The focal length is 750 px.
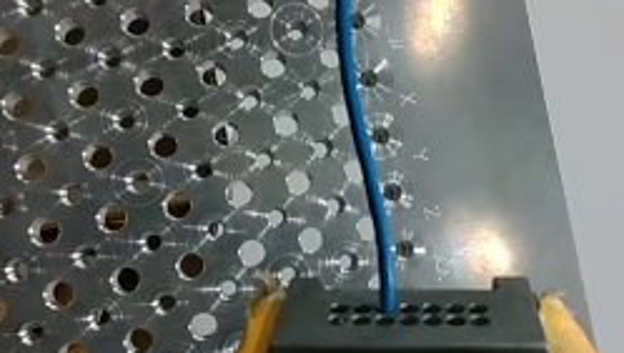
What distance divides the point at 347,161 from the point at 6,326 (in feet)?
0.385

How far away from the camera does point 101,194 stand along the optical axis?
0.812 feet

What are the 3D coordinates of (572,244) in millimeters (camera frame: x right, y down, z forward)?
(93, 24, 260)

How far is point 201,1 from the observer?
255 millimetres

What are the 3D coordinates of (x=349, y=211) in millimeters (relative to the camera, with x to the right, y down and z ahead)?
(13, 12, 253)

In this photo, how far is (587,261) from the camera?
0.274 m

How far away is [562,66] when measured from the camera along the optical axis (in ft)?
0.909

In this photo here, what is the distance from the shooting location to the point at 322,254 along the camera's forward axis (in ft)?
0.825

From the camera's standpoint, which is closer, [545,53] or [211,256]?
[211,256]

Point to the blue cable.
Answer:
(359, 113)

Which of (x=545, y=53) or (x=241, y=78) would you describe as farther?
(x=545, y=53)

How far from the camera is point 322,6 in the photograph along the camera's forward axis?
26.1 centimetres

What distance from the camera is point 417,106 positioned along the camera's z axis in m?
0.259

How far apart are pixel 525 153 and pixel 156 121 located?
125 mm

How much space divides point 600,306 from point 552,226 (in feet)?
0.138

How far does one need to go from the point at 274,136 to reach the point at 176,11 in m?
0.050

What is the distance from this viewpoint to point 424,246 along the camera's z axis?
25.5 centimetres
